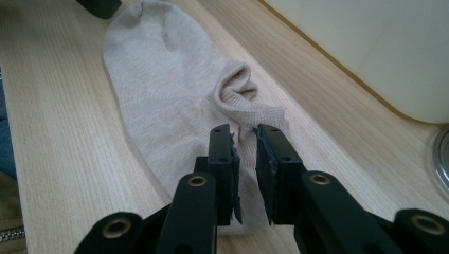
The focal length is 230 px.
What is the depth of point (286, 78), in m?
0.160
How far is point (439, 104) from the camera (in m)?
0.118
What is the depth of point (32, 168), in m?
0.136
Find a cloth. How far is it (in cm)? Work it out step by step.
Location: (185, 91)
Opposite edges: (145, 159), (250, 72)
Apparent size = √((250 − 145)² + (159 − 72)²) = 136 px
True size ≈ 8.2 cm
Distance = focal length × true size ÷ apparent size = 230 × 8.2 ÷ 136 = 13.9 cm
